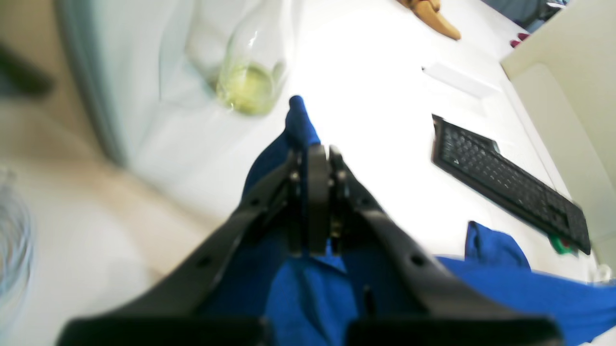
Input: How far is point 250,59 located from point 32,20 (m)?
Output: ~0.308 meters
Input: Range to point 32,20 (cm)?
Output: Looks like 34.8 centimeters.
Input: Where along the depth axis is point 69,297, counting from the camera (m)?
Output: That's 0.241 meters.
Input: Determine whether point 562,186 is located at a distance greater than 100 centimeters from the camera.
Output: No.
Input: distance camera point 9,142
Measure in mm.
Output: That's 273 millimeters.
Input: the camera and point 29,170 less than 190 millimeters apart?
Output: No.
